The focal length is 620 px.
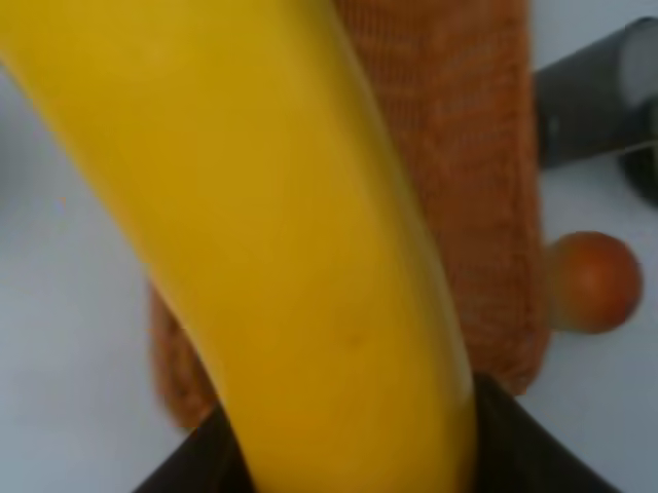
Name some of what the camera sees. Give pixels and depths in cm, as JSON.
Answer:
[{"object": "grey cup", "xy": [591, 97], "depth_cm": 33.9}, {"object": "round orange-red fruit", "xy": [591, 281], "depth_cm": 36.6}, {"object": "basket", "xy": [483, 185], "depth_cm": 31.2}]

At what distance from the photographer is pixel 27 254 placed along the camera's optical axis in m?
0.26

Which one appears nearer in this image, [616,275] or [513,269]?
[513,269]

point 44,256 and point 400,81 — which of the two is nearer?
point 44,256

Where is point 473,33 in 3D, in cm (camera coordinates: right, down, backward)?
(7.0, -11.1, -32.0)

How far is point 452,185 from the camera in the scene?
0.33m

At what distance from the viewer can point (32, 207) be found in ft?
0.87

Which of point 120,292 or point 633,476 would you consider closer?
point 120,292

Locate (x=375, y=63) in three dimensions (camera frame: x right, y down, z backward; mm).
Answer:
(22, -100, -334)

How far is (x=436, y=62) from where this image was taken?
13.20 inches

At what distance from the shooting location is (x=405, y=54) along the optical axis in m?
0.34

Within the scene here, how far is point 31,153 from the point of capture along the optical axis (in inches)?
10.56

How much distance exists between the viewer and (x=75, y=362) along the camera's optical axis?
267 mm

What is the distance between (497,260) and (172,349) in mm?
163

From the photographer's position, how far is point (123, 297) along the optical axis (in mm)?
279

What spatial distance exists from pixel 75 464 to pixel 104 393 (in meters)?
0.03

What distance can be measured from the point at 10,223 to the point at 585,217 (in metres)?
0.35

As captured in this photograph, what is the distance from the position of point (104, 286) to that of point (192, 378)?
0.07 metres
